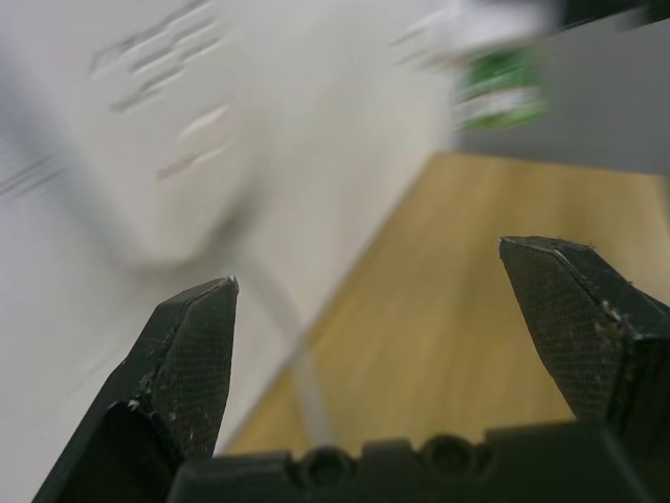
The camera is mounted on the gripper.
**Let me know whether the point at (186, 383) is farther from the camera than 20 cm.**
No.

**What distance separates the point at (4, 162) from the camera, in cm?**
Approx. 12.1 cm.

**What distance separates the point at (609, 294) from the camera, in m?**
Approx. 0.068 m.

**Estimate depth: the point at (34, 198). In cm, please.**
Approx. 13.1 cm.

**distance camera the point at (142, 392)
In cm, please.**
Approx. 6.1 cm.

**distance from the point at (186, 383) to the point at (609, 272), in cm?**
Approx. 7.8 cm.

